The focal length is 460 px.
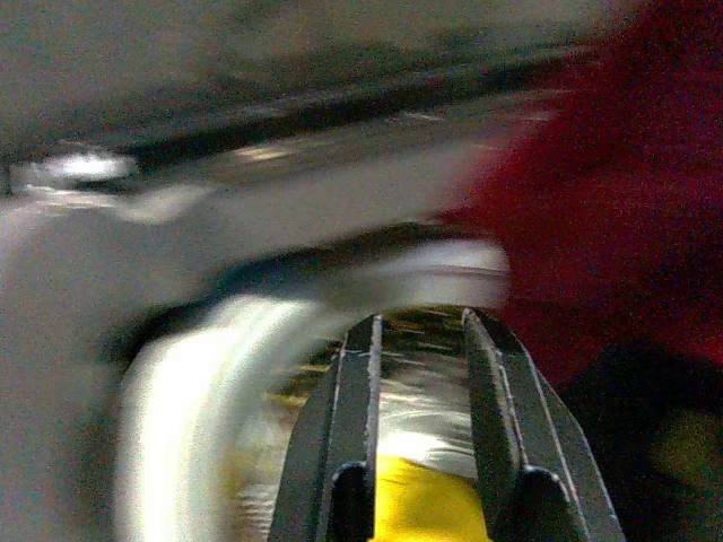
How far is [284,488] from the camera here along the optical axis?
0.226 feet

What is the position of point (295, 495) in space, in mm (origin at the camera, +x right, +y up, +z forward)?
(-10, -32, 67)

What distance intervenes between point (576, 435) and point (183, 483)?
11.93 inches

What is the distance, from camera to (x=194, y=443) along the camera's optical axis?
311mm

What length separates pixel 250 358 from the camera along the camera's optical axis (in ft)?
1.083

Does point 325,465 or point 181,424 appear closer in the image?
point 325,465

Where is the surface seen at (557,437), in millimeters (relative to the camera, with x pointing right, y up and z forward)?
(29, -25, 70)

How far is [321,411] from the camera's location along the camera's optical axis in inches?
3.04

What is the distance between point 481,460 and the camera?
0.083 m

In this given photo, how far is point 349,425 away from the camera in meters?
0.073

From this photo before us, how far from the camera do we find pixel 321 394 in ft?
0.263

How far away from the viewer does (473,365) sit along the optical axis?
0.093 meters

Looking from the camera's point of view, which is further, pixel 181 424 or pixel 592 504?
pixel 181 424

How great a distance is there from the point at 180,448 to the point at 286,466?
274 millimetres

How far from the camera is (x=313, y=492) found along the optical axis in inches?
2.59

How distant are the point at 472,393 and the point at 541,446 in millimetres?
24

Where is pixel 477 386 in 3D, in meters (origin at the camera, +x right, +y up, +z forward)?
(0.022, -0.022, 0.088)

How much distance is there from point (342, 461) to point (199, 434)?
281 millimetres

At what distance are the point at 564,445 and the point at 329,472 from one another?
0.116 feet

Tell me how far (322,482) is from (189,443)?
281mm
